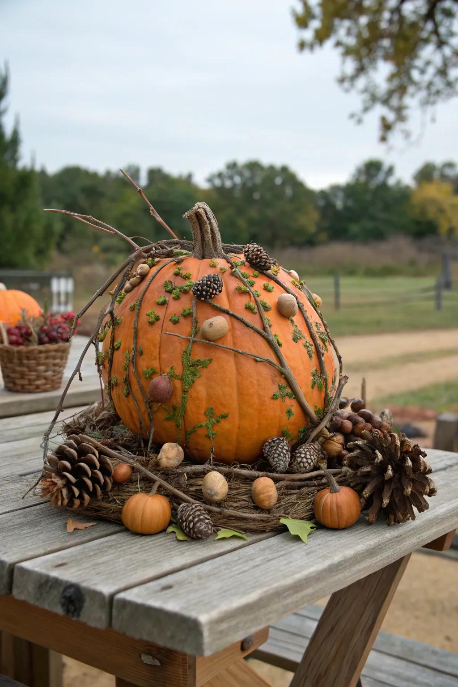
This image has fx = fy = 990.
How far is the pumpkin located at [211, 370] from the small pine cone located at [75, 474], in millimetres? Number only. 203
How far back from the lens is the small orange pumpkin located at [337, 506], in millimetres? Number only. 1080
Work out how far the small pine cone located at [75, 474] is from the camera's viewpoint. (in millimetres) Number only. 1102
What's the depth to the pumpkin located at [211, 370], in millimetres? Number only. 1180
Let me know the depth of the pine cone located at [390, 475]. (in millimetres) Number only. 1082
